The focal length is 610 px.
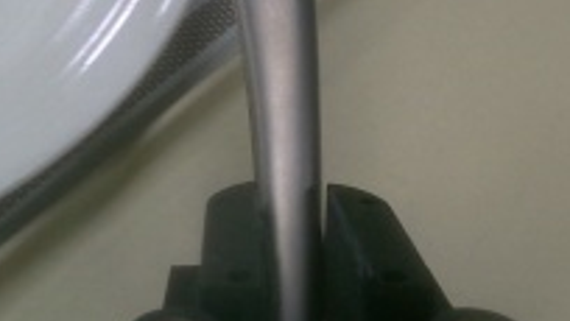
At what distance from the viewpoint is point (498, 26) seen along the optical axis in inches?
7.58

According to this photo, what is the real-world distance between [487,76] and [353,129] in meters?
0.045

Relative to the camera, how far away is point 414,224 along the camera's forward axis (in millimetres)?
169

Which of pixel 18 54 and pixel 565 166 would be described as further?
pixel 565 166

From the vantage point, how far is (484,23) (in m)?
0.192

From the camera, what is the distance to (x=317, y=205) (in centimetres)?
9.6

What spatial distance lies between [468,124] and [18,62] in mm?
126

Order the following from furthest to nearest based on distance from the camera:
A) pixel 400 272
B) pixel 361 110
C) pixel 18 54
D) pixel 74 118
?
pixel 361 110 → pixel 18 54 → pixel 74 118 → pixel 400 272

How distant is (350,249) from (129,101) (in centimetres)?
10.6

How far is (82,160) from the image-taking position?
16.3cm

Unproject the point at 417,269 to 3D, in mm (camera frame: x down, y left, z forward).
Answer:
(14, -17, 78)

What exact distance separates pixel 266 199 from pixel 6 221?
94mm

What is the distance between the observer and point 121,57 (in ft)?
0.465

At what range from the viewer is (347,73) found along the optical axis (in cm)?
18.0

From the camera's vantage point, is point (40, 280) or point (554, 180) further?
point (554, 180)

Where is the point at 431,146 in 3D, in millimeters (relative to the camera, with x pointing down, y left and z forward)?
(-4, -41, 177)

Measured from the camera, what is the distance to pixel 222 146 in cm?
16.7

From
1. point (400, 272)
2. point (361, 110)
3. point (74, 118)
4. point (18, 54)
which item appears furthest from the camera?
point (361, 110)

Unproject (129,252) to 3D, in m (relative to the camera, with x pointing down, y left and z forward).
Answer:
(0.024, 0.041, 0.155)

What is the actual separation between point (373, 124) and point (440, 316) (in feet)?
0.352

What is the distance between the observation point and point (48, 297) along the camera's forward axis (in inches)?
5.83

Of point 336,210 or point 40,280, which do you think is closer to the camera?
point 336,210
